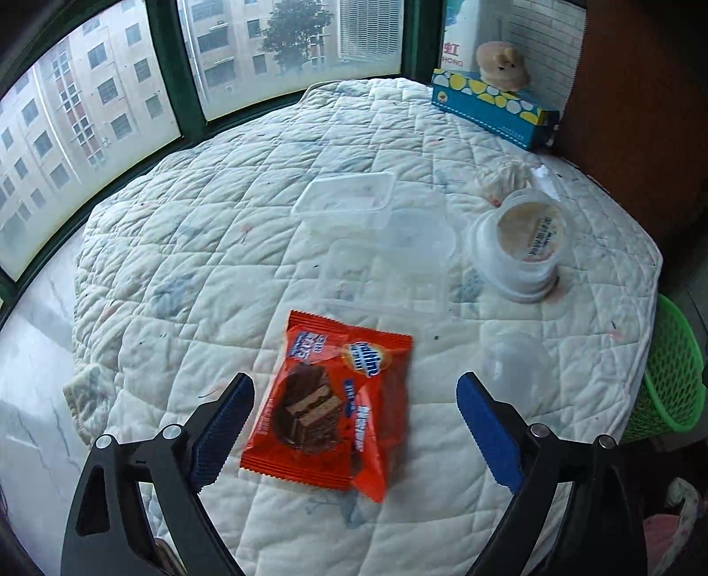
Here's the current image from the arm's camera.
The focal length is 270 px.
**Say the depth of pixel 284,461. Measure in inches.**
~5.0 in

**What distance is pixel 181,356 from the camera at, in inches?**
~7.1 in

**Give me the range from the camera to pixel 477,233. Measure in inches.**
~8.6 in

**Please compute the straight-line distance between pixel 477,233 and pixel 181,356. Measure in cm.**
~26.8 cm

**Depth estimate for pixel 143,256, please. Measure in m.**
~0.241 m

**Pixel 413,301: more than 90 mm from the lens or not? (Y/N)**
Y

